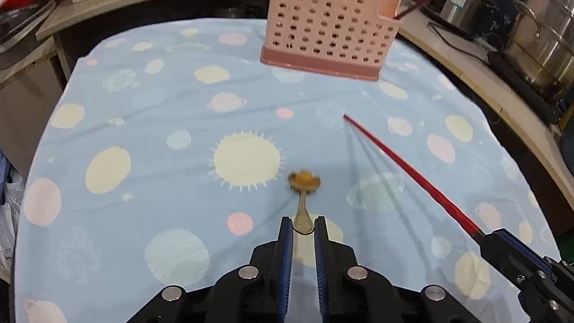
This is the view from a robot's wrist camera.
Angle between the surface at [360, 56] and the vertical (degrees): 2
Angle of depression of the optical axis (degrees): 51
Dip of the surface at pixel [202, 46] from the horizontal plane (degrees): 0
